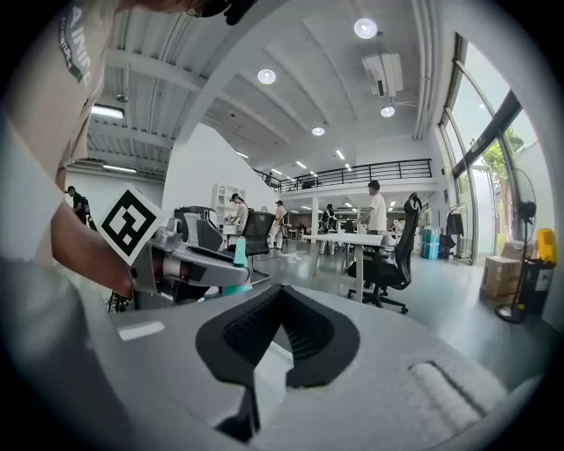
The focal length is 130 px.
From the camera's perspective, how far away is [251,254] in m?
1.669

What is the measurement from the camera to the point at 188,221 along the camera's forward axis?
158.4 cm

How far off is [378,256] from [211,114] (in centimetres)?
761.4

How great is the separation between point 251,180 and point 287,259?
319.8cm

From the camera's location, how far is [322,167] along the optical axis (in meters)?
7.984

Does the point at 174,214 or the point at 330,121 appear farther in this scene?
the point at 330,121

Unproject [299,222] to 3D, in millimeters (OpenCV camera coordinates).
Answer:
(1066, -57, 7964)

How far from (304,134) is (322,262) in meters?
6.760

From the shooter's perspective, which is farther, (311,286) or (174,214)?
(174,214)

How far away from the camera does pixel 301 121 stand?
5.561 m

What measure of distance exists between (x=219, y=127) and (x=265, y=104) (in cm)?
263.7

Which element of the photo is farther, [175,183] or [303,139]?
[303,139]

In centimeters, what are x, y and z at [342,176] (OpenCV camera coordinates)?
(285.9, -219.8, 576.7)

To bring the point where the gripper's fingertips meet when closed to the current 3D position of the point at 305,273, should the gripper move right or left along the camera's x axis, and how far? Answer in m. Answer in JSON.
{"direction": "right", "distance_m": 0.431}

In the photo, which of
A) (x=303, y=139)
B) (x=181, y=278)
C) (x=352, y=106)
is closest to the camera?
(x=181, y=278)

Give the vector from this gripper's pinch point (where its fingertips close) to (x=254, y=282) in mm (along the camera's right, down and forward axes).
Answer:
(-361, 746, 1595)

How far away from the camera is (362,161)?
17.023 feet

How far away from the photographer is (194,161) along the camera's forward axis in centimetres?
267.2

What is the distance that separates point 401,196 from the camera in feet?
15.684

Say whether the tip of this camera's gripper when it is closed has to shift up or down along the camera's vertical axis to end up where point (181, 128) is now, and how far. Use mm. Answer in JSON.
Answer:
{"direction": "up", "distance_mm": 1716}

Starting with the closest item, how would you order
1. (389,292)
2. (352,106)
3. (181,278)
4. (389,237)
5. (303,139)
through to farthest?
(181,278) < (389,292) < (389,237) < (352,106) < (303,139)

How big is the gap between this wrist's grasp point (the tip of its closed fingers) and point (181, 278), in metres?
0.111

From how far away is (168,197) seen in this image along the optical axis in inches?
84.99

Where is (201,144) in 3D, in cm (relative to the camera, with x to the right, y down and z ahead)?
(-202.8, -199.1, 280.3)

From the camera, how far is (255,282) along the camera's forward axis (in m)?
1.703

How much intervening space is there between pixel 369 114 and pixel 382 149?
5.252 ft

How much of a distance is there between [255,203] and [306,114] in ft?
15.953
